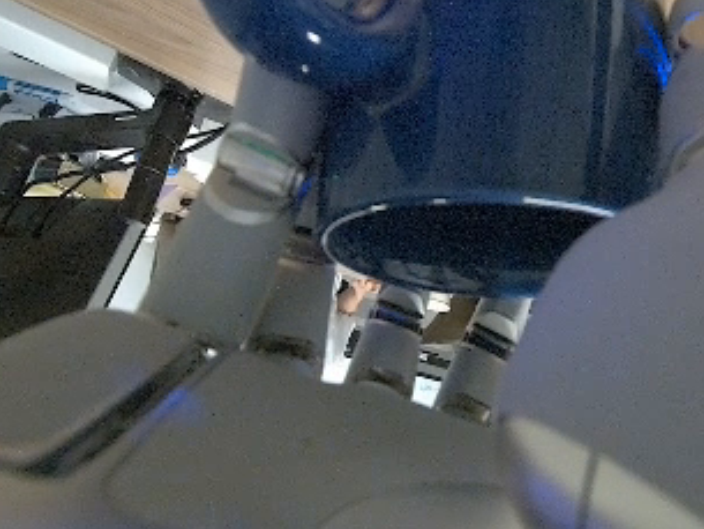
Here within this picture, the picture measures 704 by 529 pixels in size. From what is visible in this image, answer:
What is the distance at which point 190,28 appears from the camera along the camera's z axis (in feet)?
1.959

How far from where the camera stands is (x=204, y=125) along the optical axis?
2.829 ft

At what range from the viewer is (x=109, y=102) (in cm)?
84.1

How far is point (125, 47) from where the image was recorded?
0.664 m

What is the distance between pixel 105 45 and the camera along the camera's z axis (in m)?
0.674

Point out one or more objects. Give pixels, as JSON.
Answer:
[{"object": "cup", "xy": [460, 45]}]

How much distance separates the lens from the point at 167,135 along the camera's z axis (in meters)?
0.746

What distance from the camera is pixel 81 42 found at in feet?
2.269
